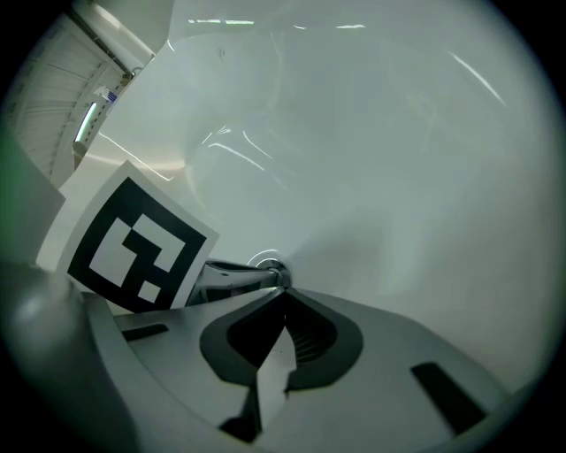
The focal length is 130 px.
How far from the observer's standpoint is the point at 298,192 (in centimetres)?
17.7

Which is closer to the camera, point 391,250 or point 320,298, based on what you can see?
point 320,298

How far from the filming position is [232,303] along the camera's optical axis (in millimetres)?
71

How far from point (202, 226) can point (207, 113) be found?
59.2 centimetres

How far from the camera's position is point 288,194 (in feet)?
0.609

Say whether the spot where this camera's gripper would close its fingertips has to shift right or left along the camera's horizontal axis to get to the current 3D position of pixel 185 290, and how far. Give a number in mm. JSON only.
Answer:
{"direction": "left", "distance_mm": 44}

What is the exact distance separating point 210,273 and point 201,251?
40 millimetres

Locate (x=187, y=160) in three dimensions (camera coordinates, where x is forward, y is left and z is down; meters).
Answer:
(0.504, 0.454, -0.297)

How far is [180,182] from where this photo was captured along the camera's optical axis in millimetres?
457

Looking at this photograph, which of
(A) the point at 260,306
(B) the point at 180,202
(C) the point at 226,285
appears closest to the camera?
(A) the point at 260,306

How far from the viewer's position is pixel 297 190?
0.178 metres

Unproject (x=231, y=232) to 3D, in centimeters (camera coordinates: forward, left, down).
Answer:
(24.0, 10.1, 1.5)

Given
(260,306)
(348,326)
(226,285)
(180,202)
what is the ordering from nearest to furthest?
(348,326) < (260,306) < (226,285) < (180,202)

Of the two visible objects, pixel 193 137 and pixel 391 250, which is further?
pixel 193 137

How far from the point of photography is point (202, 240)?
64mm

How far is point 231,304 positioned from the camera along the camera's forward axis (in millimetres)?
70

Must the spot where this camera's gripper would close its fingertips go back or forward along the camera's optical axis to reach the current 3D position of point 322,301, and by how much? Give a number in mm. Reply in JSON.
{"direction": "back", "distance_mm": 30}

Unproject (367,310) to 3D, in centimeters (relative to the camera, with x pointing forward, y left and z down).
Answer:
(6.1, -4.7, 4.9)

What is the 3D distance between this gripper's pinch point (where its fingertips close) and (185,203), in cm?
44.7

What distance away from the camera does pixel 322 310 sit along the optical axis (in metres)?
0.067

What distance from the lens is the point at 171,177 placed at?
48.9 cm

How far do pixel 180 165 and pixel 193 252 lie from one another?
702 millimetres

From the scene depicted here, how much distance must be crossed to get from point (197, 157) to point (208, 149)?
0.280ft

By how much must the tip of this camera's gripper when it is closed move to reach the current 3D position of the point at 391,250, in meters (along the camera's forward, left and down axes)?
(0.006, -0.114, -0.026)

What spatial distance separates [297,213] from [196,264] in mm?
135

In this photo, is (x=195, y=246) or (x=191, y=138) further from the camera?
(x=191, y=138)

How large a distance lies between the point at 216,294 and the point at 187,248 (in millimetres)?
44
